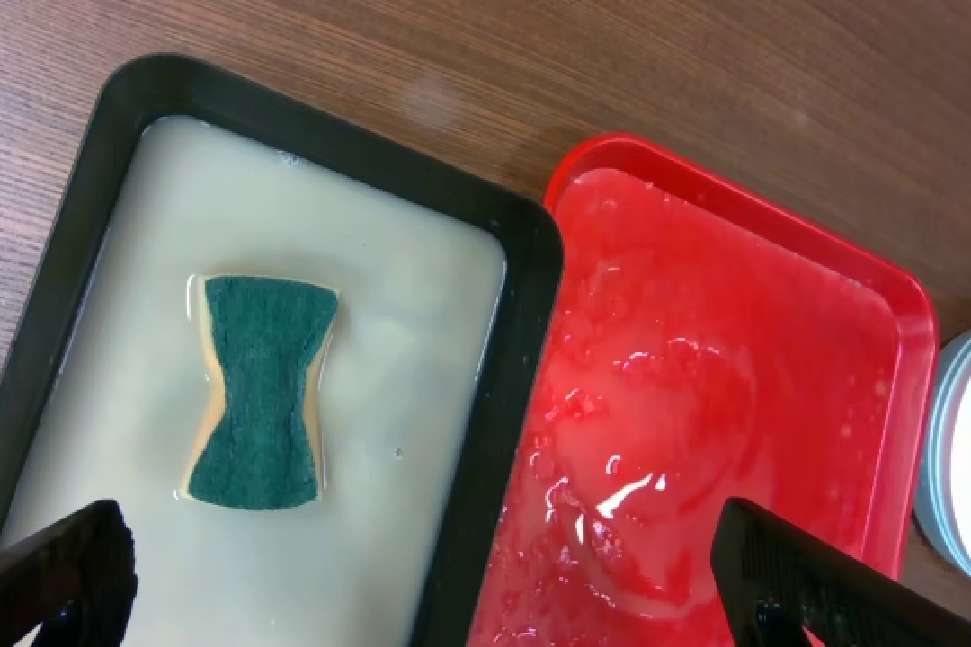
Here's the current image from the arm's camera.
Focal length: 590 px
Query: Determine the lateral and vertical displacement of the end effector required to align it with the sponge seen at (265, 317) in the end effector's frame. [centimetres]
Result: left: 5.9 cm, down: 2.2 cm
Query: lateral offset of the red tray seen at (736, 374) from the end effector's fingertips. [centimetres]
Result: right: 17.9 cm
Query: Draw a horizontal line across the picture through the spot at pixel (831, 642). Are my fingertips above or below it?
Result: above
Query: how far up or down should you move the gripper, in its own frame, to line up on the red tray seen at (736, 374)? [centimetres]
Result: down: 10.0 cm
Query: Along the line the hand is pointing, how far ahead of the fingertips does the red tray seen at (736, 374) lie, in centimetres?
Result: 21.6 cm
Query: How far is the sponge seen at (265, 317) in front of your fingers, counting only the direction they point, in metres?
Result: 0.128 m
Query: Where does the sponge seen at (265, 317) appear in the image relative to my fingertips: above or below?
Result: above
